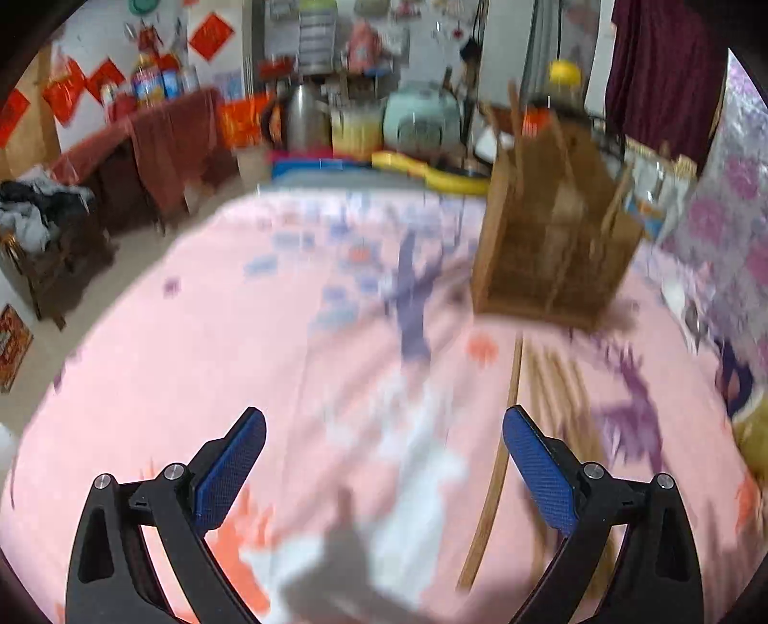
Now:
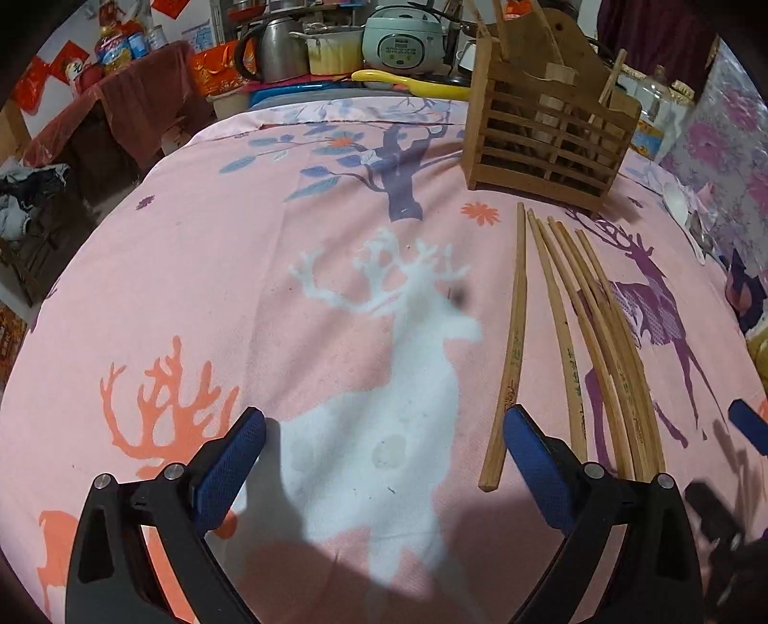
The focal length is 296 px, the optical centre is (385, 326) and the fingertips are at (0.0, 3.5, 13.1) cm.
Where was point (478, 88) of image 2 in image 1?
[491, 219]
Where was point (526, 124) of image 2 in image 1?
[533, 257]
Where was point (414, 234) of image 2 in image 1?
[422, 377]
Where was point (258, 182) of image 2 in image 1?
[282, 295]
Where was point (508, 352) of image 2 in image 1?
[490, 487]
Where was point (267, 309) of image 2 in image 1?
[295, 443]
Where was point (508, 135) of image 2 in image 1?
[515, 269]
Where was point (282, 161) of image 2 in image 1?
[305, 269]
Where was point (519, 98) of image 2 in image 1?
[528, 234]
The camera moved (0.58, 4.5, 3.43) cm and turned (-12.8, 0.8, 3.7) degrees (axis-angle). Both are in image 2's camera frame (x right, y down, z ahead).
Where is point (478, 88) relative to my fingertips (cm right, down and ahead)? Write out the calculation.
In image 1: (491, 219)
Lens distortion: too large to triangulate
Depth ≈ 17.5 cm
Right of the camera ≈ 7.6 cm
Down from the camera ≈ -19.6 cm
From the fingertips = (right, down, depth) − fingertips = (7.6, -19.6, 17.5) − (0.0, 3.5, 13.1) = (7.6, -23.1, 4.4) cm
Between the fingers? no
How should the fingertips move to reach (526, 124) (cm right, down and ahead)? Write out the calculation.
In image 1: (533, 257)
Lens distortion: too large to triangulate
Depth ≈ 17.1 cm
Right of the camera ≈ 10.9 cm
Down from the camera ≈ -15.7 cm
From the fingertips = (right, down, depth) − fingertips = (10.9, -15.7, 17.1) − (0.0, 3.5, 13.1) = (10.9, -19.2, 4.0) cm
Between the fingers? no
